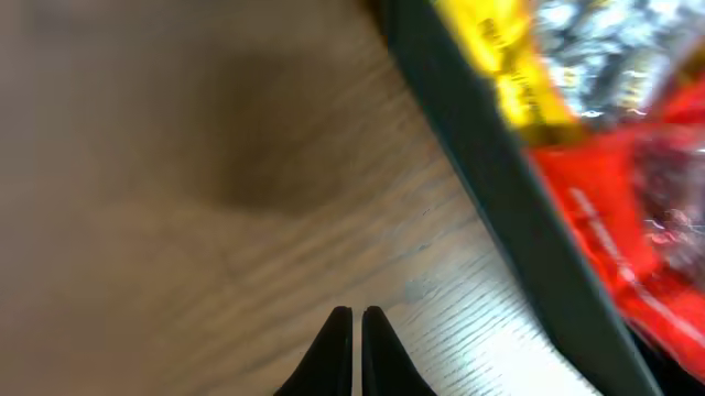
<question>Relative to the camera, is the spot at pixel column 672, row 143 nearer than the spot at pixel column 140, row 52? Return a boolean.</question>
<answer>true</answer>
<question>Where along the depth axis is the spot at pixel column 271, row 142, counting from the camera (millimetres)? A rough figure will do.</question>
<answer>186 mm</answer>
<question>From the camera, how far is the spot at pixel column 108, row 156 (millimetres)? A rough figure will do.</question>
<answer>192 mm</answer>
